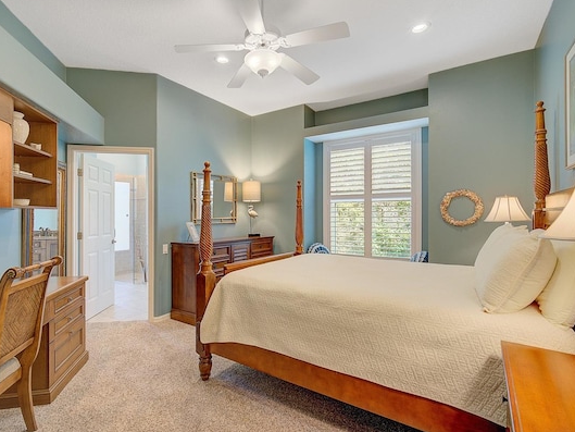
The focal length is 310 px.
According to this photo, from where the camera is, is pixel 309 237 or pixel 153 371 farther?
pixel 309 237

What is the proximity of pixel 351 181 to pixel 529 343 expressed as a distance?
3650 millimetres

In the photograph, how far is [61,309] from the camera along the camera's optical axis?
2.15m

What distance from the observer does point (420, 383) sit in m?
1.50

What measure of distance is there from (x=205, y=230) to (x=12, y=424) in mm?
1675

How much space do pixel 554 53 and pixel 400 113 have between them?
1.60 m

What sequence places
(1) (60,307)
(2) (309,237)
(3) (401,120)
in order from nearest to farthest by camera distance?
(1) (60,307)
(3) (401,120)
(2) (309,237)

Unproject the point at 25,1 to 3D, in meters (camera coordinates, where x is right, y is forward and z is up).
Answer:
(-2.07, 2.27, 1.69)

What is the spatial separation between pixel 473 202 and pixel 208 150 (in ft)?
11.2

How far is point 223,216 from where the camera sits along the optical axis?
15.2ft

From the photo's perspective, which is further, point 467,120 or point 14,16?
point 467,120

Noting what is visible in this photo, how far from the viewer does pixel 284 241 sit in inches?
195

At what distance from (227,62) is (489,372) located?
3.43 metres

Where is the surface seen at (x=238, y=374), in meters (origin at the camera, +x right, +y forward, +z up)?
(-0.40, 2.44, -1.27)

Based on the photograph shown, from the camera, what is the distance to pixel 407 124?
4164 millimetres

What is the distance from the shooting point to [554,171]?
271 cm

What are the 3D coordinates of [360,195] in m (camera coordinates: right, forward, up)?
(1.08, 4.72, 0.31)

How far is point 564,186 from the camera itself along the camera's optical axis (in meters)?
2.44

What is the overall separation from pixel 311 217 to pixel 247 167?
1377 mm

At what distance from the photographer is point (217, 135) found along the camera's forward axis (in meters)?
4.55

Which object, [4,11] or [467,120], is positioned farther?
[467,120]

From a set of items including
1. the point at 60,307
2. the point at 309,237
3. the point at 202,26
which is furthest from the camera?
the point at 309,237

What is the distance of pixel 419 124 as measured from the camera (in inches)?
164
